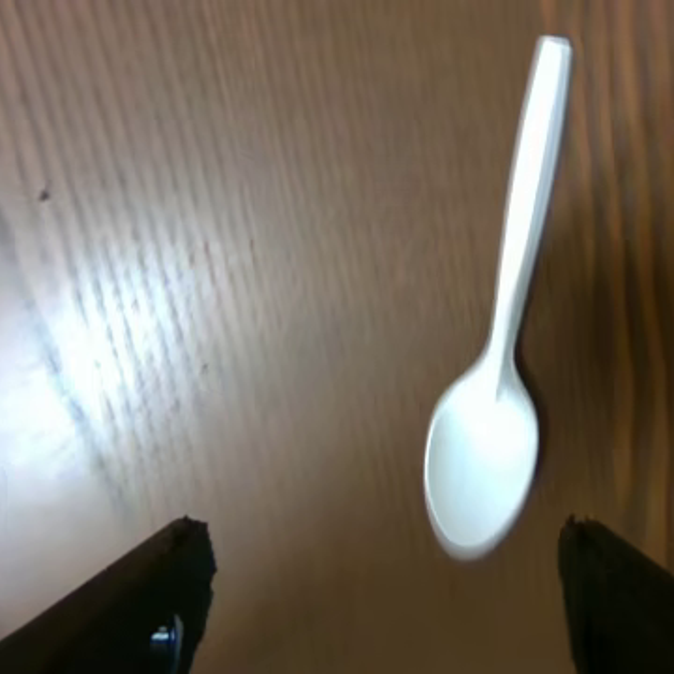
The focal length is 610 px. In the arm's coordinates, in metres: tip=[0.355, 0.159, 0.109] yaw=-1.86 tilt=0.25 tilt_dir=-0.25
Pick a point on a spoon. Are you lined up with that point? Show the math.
Spoon: at (480, 450)
Where the gripper would land: (379, 364)
Gap right in the picture: about 0.034 m
Gap up in the picture: about -0.027 m
Picture right, in the arm's axes = (cos(yaw), sin(yaw)) = (cos(-1.86), sin(-1.86)) = (-0.285, -0.958)
Picture up, in the arm's axes = (-sin(yaw), cos(yaw)) = (0.958, -0.285)
Move = gap right * picture right + gap up * picture up = 0.034 * (-0.285, -0.958) + (-0.027) * (0.958, -0.285) = (-0.036, -0.025) m
Goal = tip + move = (0.355, 0.159) + (-0.036, -0.025) = (0.319, 0.134) m
Distance to move = sqrt((-0.036)^2 + (-0.025)^2) = 0.044 m
Lined up (within 0.02 m)? 0.044 >= 0.02, so no
